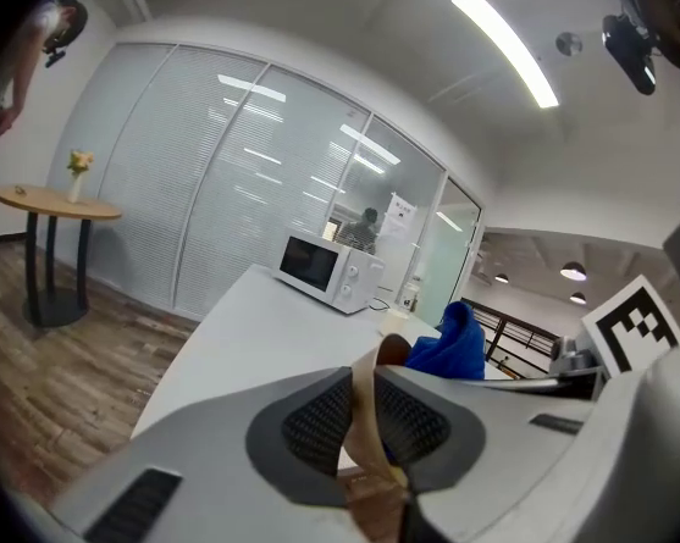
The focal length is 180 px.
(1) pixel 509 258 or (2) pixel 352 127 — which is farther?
(1) pixel 509 258

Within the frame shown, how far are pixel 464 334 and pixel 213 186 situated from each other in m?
1.74

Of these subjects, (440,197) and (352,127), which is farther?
(440,197)

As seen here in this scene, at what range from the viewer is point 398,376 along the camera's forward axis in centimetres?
8.9

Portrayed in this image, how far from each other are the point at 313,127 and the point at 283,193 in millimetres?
654

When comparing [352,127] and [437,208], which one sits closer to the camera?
[352,127]

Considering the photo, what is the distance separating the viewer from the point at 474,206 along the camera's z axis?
2.25 metres

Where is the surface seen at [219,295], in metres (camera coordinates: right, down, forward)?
(-1.035, 0.203, 1.431)

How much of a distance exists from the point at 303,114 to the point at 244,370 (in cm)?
187.4

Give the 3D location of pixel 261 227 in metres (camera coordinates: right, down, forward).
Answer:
(-0.638, -0.359, 1.435)

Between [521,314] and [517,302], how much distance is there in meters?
0.26

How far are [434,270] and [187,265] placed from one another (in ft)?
8.69

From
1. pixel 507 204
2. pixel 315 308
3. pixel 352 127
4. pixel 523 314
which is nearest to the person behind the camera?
pixel 315 308

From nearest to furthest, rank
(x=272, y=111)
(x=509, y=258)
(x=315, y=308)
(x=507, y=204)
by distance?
(x=315, y=308) → (x=272, y=111) → (x=507, y=204) → (x=509, y=258)

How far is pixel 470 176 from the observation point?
2.05m

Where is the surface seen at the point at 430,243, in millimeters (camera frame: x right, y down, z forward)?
(1112, -354, 2104)

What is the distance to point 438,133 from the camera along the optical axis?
1.77 m

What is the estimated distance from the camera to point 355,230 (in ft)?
5.59

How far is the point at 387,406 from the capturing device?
0.09 m

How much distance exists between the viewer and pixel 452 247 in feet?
7.40

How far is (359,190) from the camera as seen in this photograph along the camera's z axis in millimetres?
1636

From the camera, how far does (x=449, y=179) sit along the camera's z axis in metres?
1.99

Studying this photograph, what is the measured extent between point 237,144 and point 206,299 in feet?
4.27
